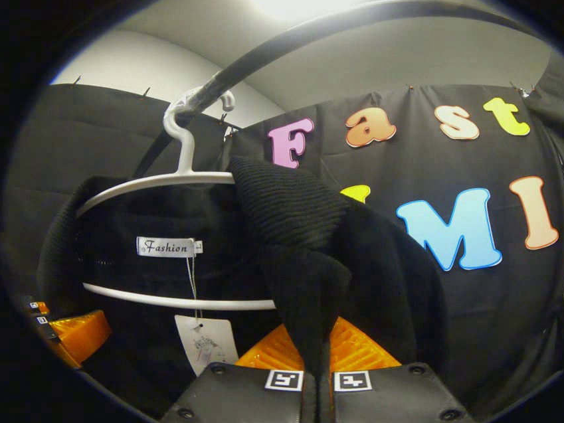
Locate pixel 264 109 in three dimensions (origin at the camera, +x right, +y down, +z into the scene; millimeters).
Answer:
(-255, -1375, 2289)

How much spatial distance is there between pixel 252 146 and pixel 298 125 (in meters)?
0.301

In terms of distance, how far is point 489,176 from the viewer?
1.491ft

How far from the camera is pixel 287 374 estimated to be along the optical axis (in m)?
0.058

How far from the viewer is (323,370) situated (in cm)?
6.4

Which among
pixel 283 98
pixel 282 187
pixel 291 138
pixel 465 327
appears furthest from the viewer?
pixel 283 98

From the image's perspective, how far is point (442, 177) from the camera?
572 mm

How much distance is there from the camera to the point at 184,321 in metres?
0.132

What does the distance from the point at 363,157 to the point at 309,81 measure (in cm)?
185.2

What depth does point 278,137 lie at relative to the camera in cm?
110.0

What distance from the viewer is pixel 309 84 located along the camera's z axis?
2030mm

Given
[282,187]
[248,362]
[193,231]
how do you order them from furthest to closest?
[193,231]
[282,187]
[248,362]

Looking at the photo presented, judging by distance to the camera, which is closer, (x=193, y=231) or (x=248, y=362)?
(x=248, y=362)

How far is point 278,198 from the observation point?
0.116m

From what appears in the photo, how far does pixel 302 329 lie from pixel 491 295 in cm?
71.2

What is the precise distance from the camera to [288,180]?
12.8 centimetres

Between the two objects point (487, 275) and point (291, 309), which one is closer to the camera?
point (291, 309)

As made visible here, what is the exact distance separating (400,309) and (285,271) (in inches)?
3.26

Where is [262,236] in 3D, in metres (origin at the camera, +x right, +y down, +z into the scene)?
(-0.010, 0.015, 0.110)

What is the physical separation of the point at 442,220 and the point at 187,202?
2.307 feet

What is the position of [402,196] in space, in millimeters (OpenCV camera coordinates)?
(411, -62, 649)

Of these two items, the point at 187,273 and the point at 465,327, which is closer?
the point at 187,273

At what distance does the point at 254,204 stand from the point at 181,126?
12.0 centimetres
